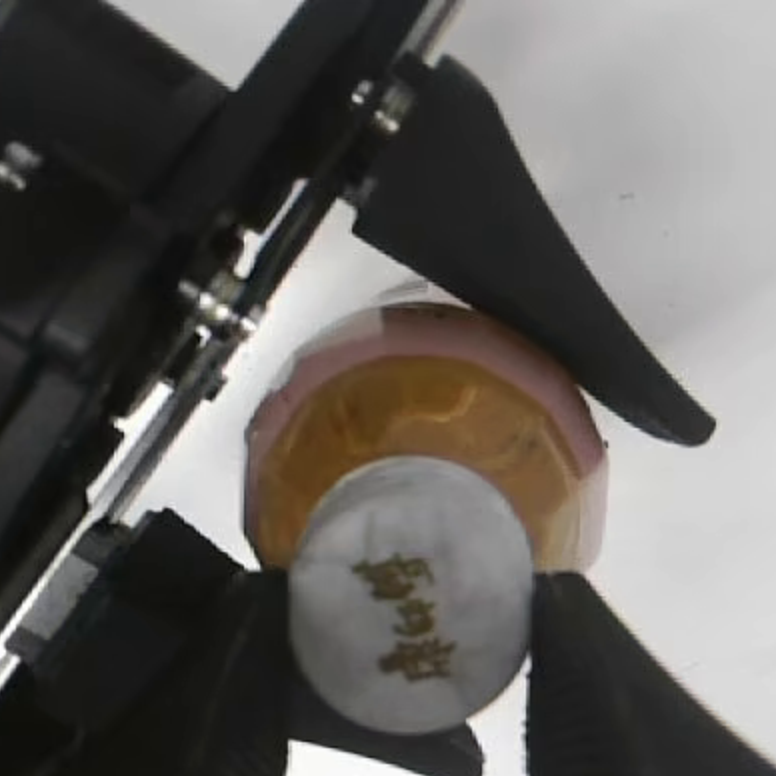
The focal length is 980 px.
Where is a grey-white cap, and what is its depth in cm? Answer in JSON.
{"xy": [411, 575], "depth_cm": 11.0}
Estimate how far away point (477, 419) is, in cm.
14.6
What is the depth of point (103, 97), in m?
0.12
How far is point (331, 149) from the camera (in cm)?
14.7
